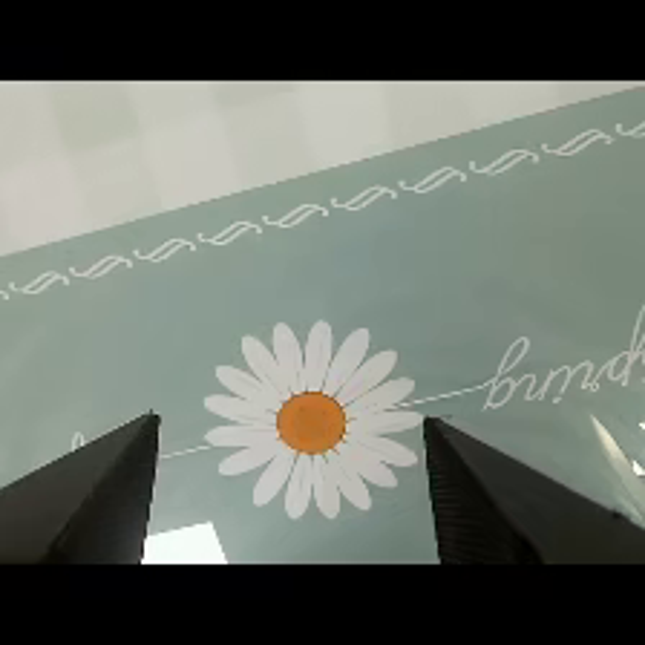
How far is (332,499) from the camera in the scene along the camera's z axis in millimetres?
397

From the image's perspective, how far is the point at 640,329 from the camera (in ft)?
1.178

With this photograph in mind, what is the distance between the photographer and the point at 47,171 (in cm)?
34.5

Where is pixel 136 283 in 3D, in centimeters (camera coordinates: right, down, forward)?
(-8.5, -2.6, 36.1)

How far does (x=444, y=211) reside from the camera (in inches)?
13.57

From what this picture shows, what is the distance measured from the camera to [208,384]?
37.8 centimetres

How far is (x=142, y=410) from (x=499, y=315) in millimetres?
199

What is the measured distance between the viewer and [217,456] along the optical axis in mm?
392

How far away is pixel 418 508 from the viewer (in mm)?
397

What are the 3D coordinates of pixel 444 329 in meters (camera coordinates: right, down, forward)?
(0.076, -0.002, 0.363)

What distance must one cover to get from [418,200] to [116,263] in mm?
158

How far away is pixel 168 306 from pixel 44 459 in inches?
4.74

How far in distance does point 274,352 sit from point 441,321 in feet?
0.294

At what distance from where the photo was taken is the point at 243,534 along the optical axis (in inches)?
16.04

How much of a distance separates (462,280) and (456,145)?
68 millimetres

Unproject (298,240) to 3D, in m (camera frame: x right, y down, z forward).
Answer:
(-0.001, -0.047, 0.351)

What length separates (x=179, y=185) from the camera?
0.345m

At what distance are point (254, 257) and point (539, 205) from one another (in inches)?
5.69
